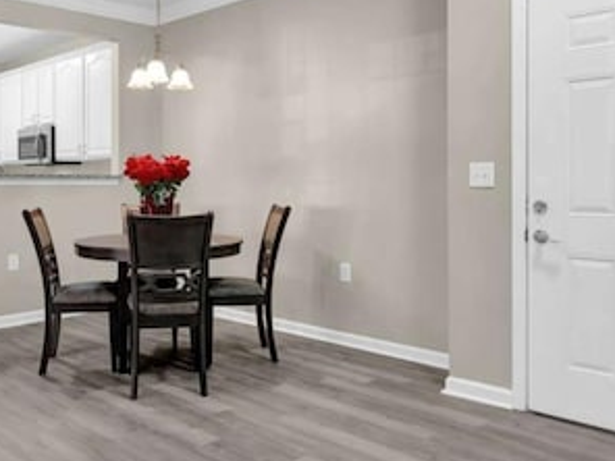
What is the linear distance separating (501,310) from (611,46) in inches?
49.9

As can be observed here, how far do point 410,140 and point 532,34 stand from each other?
1.13 meters

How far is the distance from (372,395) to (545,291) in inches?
37.7

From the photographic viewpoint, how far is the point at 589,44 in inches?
118

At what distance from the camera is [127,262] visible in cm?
335

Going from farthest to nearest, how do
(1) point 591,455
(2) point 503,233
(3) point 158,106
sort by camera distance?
(3) point 158,106 > (2) point 503,233 > (1) point 591,455

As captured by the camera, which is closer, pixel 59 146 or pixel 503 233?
pixel 503 233

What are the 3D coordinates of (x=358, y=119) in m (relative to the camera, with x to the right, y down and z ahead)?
(0.31, -0.73, 4.36)

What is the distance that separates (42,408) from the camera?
3.04 meters

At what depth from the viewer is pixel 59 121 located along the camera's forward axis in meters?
6.15

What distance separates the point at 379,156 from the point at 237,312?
1739 mm

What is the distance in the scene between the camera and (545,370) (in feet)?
10.5

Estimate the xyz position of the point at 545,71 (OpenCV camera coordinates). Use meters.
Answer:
(1.05, -0.72, 3.11)

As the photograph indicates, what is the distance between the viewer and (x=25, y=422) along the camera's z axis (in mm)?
2849

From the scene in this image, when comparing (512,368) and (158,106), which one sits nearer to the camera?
(512,368)

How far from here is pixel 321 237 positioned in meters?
4.62

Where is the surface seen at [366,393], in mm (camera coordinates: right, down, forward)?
(278, 813, 3467)

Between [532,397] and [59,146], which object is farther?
[59,146]

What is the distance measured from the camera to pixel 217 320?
514 centimetres

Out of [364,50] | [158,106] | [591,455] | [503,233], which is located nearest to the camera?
[591,455]

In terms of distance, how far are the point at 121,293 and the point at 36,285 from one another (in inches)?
68.5

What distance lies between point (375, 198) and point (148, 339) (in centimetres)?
178

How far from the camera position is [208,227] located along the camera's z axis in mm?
3267
